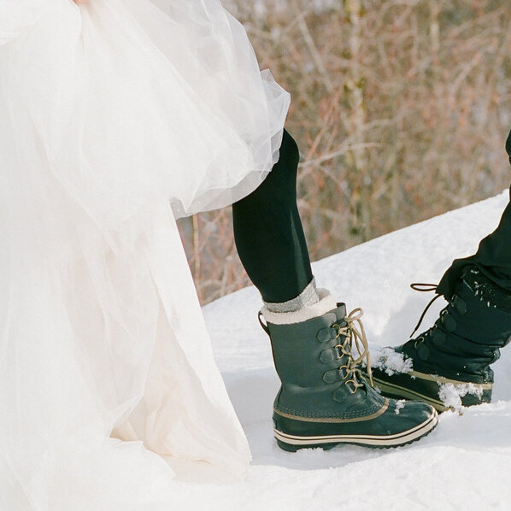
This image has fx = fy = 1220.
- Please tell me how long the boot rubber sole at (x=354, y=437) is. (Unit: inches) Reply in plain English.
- Measured along its longest side, the boot rubber sole at (x=354, y=437) is about 10.7 in.
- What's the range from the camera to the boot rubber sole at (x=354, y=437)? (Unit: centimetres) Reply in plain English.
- From the viewpoint of this photo, the boot rubber sole at (x=354, y=437) is 206.2 cm away.
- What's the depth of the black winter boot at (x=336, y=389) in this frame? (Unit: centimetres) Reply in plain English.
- In this image, the depth of the black winter boot at (x=336, y=389) is roughly 206.4 cm.
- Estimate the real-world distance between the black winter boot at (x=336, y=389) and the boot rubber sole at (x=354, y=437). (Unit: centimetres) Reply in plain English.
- Going straight from the black winter boot at (x=336, y=389) to the boot rubber sole at (x=354, y=437) covers 8.7 cm.
